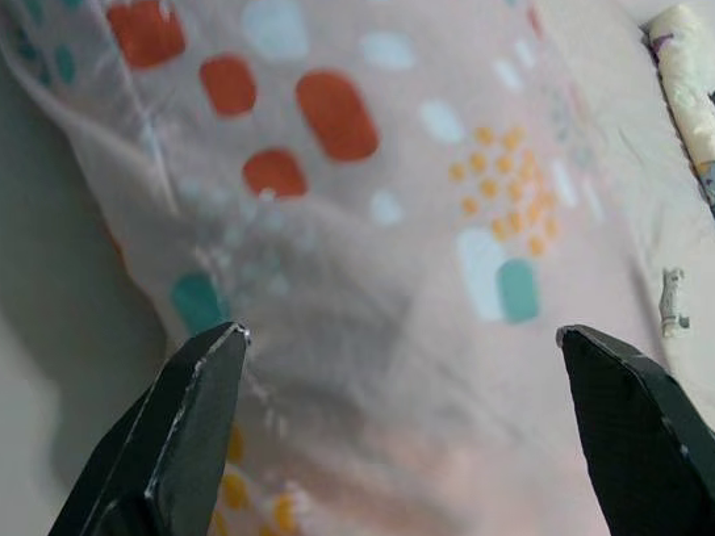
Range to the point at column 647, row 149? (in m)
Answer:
0.865
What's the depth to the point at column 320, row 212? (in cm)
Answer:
17.2
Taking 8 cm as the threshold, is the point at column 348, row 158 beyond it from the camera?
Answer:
Yes
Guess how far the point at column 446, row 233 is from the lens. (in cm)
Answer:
17.9
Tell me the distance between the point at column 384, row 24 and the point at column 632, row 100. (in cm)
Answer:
85.7
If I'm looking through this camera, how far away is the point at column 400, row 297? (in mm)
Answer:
167
